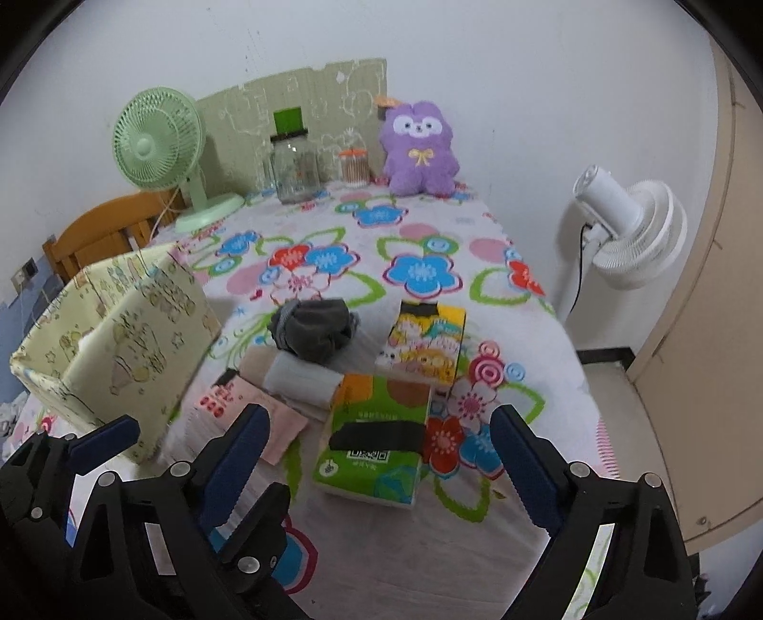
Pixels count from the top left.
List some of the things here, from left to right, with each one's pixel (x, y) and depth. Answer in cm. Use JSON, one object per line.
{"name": "pink packet", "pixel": [225, 402], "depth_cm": 18.6}
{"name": "rolled white sock", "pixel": [288, 376], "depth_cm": 19.7}
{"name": "glass jar", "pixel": [294, 166], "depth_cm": 45.7}
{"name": "dark gray cloth", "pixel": [313, 331], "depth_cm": 19.9}
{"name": "green tissue pack", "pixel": [388, 477], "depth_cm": 13.0}
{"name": "purple plush toy", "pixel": [416, 139], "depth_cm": 43.9}
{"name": "yellow cartoon packet", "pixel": [423, 344], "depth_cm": 19.4}

